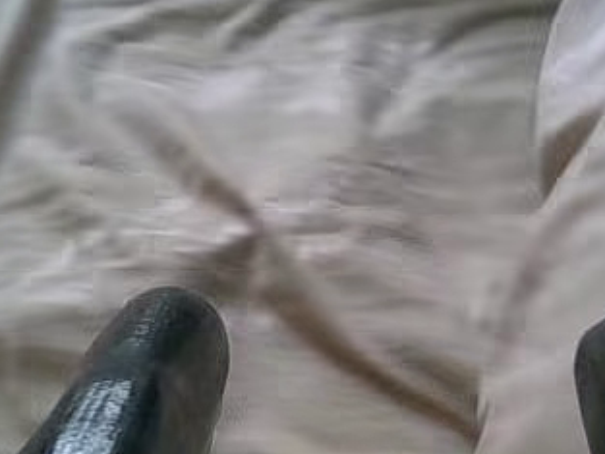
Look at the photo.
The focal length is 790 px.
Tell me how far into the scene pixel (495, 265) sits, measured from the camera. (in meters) 0.409
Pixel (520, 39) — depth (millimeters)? 587
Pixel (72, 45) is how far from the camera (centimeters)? 57.8
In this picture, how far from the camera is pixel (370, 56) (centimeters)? 57.3
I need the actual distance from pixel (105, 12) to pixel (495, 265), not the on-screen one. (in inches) 14.6
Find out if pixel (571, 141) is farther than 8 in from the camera Yep.
